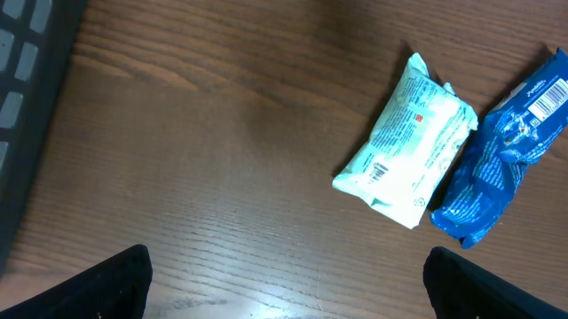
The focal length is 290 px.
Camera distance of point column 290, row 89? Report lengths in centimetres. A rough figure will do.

It's roughly 26 centimetres from the lens.

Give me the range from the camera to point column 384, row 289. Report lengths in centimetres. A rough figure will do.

Its depth is about 27 centimetres.

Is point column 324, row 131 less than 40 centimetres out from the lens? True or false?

true

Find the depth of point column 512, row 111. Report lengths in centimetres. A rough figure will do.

The camera is 24 centimetres from point column 512, row 111.

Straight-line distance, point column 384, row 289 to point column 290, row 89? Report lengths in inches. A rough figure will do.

Around 8 inches.

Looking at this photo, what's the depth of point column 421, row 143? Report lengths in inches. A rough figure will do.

It's 9 inches away.

